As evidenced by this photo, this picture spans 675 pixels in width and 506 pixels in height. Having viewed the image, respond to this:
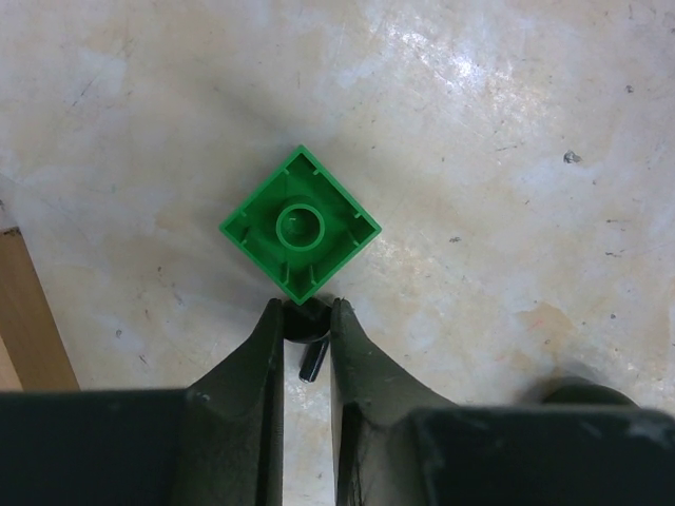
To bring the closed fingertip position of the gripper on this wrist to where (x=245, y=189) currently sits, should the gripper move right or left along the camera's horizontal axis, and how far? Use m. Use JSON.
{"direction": "left", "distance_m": 0.020}

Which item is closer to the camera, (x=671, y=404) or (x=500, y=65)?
(x=500, y=65)

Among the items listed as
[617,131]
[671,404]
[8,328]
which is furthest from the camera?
[671,404]

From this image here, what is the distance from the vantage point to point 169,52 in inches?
5.08

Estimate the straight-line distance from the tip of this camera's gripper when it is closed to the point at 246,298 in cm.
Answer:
2.2

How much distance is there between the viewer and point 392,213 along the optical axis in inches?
5.81

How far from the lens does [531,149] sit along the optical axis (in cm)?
14.6

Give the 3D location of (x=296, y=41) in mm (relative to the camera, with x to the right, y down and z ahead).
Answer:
(-12, -62, 132)

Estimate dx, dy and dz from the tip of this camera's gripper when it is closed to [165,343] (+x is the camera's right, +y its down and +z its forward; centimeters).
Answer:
(-5.0, 1.2, 0.4)

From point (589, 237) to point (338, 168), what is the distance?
8.7 centimetres

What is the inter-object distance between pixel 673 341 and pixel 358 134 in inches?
5.37

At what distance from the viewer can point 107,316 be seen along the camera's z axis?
148 millimetres

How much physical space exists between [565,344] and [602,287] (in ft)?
0.077

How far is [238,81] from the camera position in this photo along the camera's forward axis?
0.437 ft

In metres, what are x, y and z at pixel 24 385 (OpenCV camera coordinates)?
(-0.092, 0.039, 0.127)

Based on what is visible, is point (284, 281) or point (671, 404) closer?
point (284, 281)

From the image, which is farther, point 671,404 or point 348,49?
point 671,404

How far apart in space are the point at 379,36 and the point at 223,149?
0.187 ft

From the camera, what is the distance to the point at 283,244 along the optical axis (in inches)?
5.22

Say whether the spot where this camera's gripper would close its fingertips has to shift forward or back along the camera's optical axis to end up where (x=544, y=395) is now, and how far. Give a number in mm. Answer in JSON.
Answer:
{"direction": "forward", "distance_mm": 22}

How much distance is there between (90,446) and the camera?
3.1cm

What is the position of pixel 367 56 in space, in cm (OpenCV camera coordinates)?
(0.9, -5.8, 13.4)

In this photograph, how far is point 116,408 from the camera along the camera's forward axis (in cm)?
3.2

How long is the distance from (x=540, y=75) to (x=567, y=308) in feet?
0.257

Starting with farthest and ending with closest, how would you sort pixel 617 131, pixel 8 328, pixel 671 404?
pixel 671 404 > pixel 617 131 > pixel 8 328

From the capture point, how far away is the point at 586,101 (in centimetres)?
14.4

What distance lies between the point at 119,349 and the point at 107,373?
0.42 inches
